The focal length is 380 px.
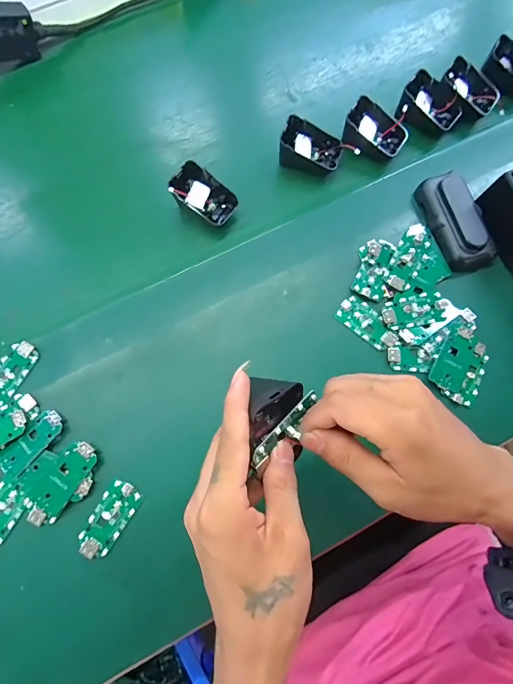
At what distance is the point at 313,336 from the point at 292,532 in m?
0.20

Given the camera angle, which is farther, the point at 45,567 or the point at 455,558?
the point at 455,558

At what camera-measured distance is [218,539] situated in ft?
0.64

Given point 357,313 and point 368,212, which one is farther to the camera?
point 368,212

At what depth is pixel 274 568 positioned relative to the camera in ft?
0.67

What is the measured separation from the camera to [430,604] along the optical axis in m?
0.36

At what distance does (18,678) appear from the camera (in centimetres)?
30.7

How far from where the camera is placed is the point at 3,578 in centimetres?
32.5

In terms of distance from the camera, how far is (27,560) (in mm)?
327

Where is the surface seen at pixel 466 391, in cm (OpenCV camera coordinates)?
(20.2, 4.8, 36.7)

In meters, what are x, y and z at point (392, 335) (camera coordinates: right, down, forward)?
(0.135, -0.006, 0.377)

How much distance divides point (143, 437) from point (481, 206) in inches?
16.35

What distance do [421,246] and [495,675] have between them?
38.7cm

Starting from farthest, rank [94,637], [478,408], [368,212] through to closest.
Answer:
1. [368,212]
2. [478,408]
3. [94,637]

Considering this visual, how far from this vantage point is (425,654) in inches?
13.44

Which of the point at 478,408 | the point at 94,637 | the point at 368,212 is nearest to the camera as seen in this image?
the point at 94,637

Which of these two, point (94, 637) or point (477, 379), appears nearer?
point (94, 637)

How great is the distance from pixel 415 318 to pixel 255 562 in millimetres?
277

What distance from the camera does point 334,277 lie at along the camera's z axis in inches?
15.93

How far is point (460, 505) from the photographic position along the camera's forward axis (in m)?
0.22

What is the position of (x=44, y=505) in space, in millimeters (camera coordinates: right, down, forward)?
(-184, 142, 330)

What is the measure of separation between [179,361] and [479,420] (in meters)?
0.29

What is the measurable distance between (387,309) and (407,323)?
0.081 ft
